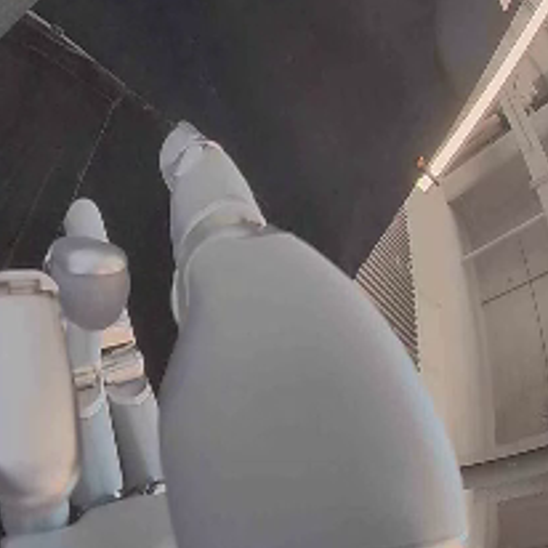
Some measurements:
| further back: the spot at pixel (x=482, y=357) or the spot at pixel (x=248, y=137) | The spot at pixel (x=482, y=357) |
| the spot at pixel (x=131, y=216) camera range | 0.835 m |
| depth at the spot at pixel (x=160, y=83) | 0.859 m |
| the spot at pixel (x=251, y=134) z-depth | 0.965 m |
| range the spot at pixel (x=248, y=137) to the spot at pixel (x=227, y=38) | 0.223 m |
